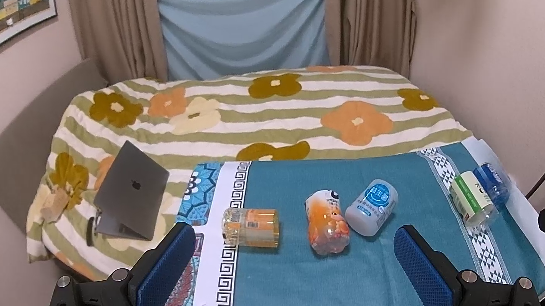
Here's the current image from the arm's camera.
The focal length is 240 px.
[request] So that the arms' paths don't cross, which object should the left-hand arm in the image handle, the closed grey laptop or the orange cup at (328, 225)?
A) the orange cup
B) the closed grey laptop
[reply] B) the closed grey laptop
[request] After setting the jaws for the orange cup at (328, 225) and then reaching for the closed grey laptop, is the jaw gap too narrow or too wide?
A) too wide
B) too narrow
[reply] B) too narrow
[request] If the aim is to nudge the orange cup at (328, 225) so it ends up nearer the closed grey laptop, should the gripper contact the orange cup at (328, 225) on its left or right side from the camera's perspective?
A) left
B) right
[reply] B) right
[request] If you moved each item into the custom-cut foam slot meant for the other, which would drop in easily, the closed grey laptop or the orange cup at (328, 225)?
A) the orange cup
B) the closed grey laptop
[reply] A) the orange cup
